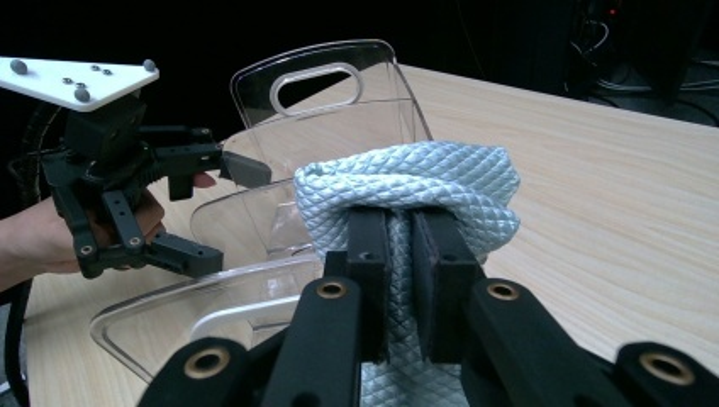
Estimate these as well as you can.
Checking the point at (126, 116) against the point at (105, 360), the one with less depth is the point at (126, 116).
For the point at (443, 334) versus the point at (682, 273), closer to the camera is the point at (443, 334).
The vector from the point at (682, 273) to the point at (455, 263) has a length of 0.279 meters.
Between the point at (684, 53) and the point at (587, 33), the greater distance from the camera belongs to the point at (587, 33).
